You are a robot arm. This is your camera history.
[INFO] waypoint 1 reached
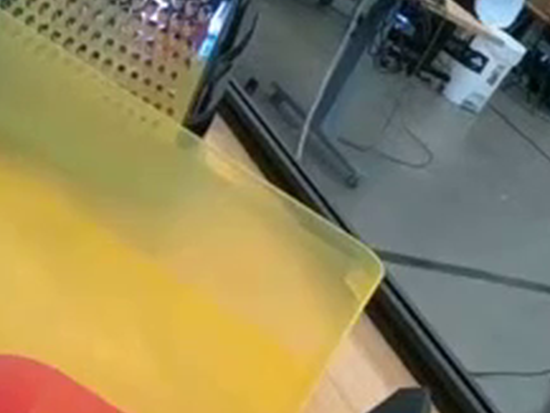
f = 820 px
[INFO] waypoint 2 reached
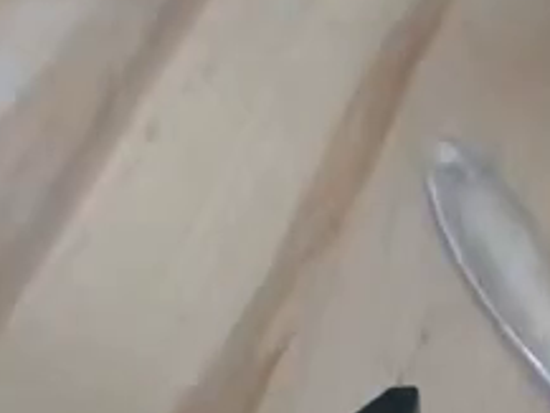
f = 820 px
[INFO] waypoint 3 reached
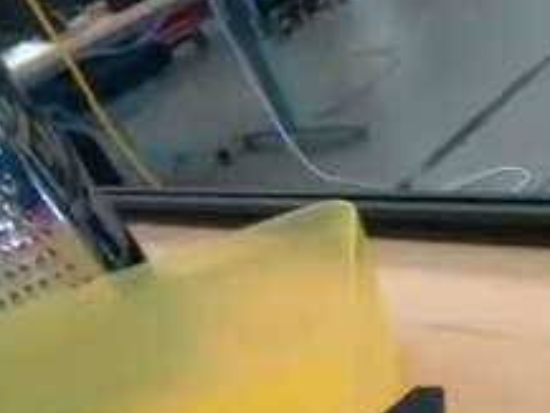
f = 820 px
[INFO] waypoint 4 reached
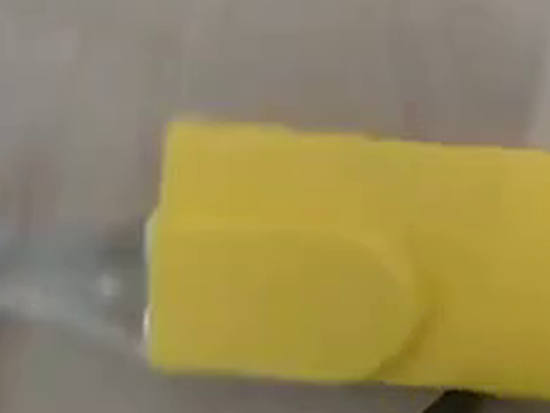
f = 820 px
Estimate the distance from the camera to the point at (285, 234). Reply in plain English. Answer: 9.2 cm, roughly.
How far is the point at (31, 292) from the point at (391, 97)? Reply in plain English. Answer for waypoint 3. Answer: Around 300.0 cm, point to point.
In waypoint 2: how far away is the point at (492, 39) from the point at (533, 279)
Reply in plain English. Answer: About 6.1 cm, straight-line.
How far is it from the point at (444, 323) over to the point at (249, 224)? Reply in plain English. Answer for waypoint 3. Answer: Somewhere around 20.6 cm.
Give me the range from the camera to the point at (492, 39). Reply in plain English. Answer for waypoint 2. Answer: Maybe 19.2 cm.
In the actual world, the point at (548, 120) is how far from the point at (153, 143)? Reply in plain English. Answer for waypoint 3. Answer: Roughly 168.1 cm in a straight line.
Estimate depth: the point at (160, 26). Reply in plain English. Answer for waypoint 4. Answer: 11.5 cm or so.
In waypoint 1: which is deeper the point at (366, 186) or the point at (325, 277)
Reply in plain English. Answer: Probably the point at (366, 186).
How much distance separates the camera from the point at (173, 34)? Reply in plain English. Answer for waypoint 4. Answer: I'd estimate 11.5 cm.
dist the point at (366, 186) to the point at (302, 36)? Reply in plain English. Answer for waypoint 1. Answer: Just about 95.6 cm.
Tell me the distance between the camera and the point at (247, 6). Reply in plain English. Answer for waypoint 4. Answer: Roughly 11.2 cm.
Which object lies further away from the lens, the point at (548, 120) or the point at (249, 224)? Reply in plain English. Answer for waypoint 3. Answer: The point at (548, 120) sits farther back.
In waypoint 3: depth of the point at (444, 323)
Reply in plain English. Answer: Close to 36.2 cm.
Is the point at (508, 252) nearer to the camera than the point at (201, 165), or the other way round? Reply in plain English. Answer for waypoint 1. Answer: Looks like the point at (201, 165).
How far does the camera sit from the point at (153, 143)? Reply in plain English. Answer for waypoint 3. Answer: 356.0 cm, roughly.
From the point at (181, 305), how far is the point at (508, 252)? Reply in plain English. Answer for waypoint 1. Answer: About 315.2 cm apart.
